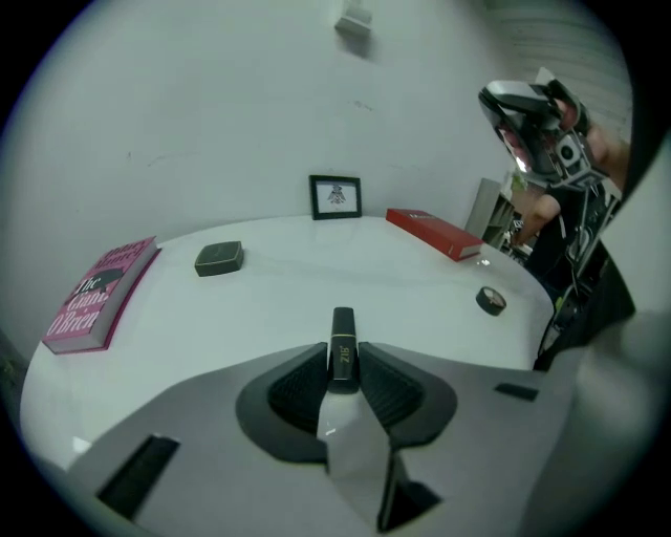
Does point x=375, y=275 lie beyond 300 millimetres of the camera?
no
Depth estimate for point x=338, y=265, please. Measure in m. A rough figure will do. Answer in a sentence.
From the viewpoint of this photo, point x=338, y=265 is 0.24 metres away.
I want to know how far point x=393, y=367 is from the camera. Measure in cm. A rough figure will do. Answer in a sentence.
From the viewpoint of this photo, point x=393, y=367 is 7 centimetres away.
